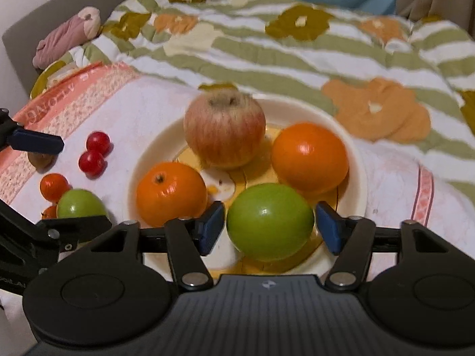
estimated width of the green apple @ (270, 221): 4.3 centimeters
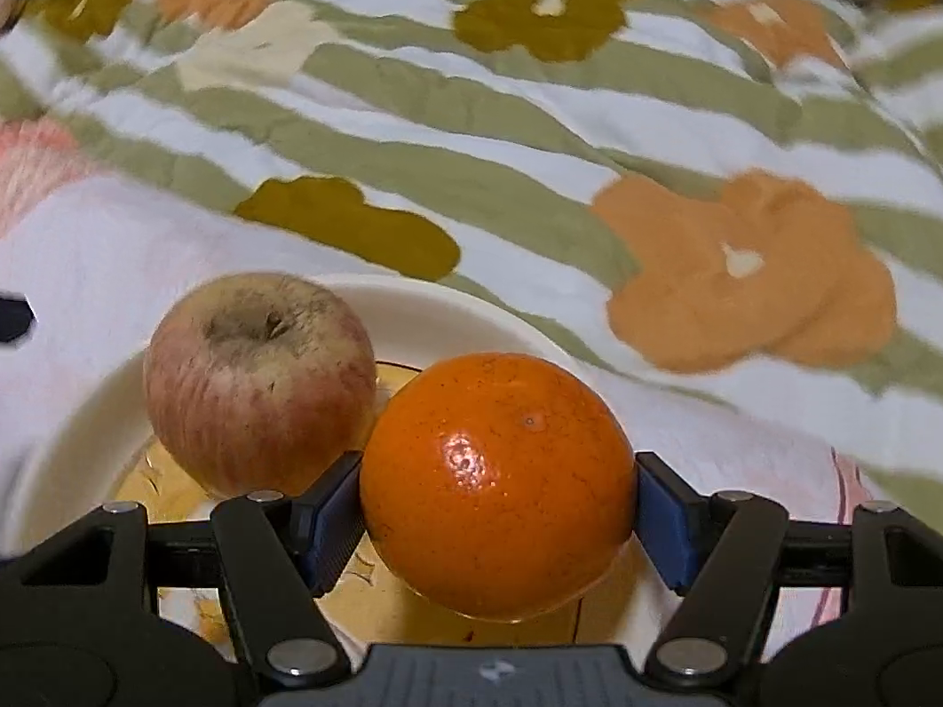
estimated width of the large orange: 5.3 centimeters
